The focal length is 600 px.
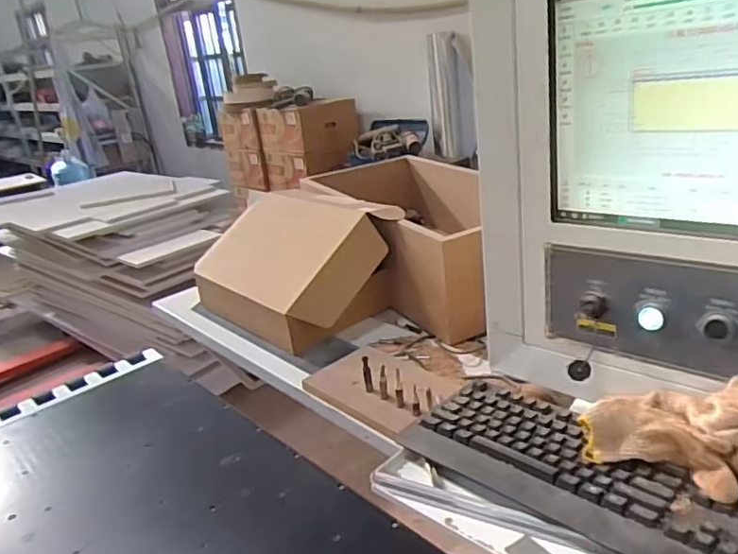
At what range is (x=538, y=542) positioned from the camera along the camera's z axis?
574 mm

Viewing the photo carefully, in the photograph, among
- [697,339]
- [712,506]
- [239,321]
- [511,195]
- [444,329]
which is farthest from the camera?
[239,321]

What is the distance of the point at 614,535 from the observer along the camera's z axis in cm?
54.5

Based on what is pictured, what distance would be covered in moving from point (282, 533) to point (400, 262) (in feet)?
1.687

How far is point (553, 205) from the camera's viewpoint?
0.685m

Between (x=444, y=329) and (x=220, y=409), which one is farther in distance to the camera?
(x=220, y=409)

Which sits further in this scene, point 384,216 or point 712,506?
point 384,216

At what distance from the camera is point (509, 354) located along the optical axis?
0.793 meters

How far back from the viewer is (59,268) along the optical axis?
2476 millimetres

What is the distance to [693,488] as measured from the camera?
575 millimetres

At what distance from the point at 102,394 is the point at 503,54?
48.06 inches

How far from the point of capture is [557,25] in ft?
2.015

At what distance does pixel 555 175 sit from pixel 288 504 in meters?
0.673

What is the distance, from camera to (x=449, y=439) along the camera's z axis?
2.268 feet

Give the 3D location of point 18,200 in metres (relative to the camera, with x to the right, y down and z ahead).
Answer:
(-1.373, -0.298, 2.350)

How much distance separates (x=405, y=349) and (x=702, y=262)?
0.560m

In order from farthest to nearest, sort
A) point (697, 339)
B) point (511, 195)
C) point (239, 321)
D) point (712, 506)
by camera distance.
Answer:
1. point (239, 321)
2. point (511, 195)
3. point (697, 339)
4. point (712, 506)

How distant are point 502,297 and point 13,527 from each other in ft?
3.009

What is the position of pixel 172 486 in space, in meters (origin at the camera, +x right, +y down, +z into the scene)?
(-0.348, 0.371, 1.060)

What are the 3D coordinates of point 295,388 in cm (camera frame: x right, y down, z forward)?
(-12.3, 18.6, 100.1)

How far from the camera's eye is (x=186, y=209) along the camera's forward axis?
274.8 centimetres

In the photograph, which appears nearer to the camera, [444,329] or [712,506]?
[712,506]

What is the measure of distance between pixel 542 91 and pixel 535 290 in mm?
240
